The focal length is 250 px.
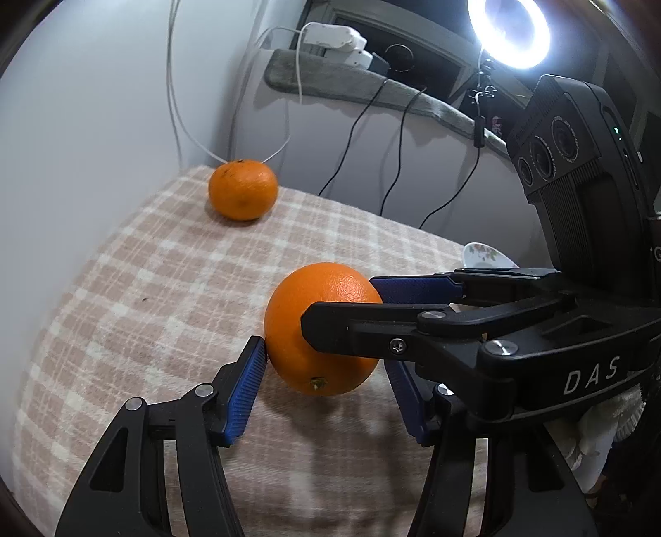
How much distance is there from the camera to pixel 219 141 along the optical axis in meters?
0.387

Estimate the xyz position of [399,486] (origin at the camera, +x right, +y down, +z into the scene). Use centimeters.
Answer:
(4.5, 12.9, 11.0)

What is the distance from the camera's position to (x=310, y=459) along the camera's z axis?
0.115m

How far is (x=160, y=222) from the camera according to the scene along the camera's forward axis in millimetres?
209

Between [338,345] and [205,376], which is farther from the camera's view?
[205,376]

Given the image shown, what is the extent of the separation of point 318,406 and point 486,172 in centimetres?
55.0

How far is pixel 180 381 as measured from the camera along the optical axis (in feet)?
0.403

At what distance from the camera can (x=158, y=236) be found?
19.7 cm

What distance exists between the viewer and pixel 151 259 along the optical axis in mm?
178

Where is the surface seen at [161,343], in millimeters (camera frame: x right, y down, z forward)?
(-105, 44, 134)

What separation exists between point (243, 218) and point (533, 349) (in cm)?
24.7

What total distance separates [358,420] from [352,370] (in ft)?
0.213

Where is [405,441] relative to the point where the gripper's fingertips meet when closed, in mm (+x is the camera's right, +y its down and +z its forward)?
(53, 75, 5)

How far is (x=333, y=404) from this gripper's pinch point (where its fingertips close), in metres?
0.048

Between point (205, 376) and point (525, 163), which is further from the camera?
point (205, 376)

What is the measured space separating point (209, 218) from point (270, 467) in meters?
0.226

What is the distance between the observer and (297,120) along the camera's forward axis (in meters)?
0.408

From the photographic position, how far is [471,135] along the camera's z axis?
38.5 cm

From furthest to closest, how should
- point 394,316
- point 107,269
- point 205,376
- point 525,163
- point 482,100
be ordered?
point 482,100
point 107,269
point 205,376
point 525,163
point 394,316

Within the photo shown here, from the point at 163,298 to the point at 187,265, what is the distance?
0.038 metres

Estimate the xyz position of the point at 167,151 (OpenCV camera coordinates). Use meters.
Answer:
(-0.192, -0.150, 0.239)

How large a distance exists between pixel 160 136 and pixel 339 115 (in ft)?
1.025

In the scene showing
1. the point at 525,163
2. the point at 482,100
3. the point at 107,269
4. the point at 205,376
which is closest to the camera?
the point at 525,163

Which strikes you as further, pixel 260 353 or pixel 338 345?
pixel 260 353

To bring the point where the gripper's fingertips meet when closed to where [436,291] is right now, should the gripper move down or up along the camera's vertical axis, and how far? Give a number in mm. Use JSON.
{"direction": "up", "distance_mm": 25}

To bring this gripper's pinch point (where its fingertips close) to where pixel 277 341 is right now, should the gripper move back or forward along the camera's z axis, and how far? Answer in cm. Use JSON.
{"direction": "back", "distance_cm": 2.3}

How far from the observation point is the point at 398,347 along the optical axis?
6.9 centimetres
